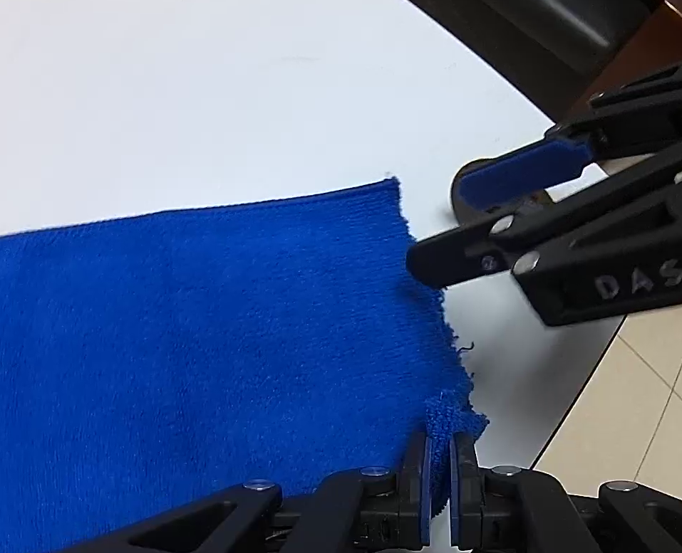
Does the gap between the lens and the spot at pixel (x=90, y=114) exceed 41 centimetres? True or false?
False
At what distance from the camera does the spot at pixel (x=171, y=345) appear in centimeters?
17.5
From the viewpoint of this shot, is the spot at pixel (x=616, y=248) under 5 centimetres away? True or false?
False
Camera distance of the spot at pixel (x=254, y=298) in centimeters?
19.1
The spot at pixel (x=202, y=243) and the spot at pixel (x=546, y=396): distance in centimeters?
14.9
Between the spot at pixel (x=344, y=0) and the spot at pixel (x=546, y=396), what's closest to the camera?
spot at pixel (x=546, y=396)
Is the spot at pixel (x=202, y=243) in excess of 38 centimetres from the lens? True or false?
False
